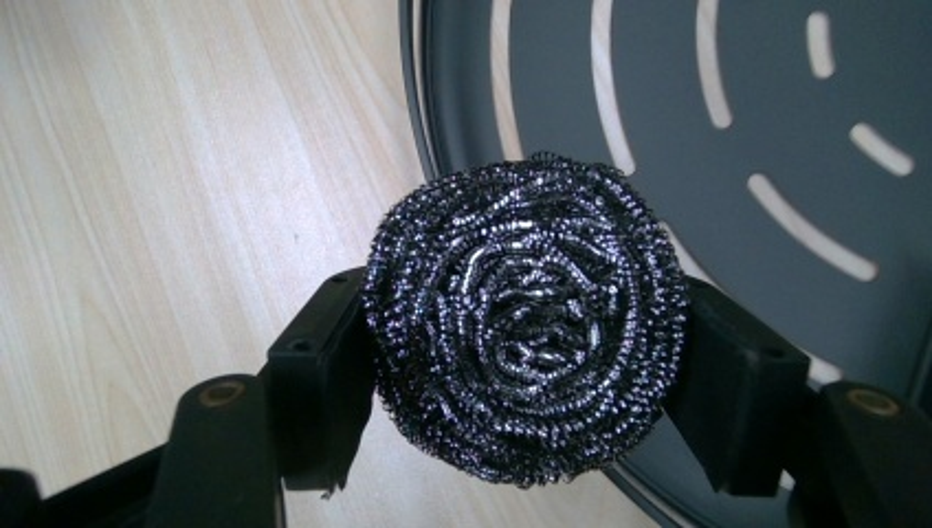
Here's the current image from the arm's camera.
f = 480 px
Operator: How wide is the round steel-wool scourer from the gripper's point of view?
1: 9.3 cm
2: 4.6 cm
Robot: 2
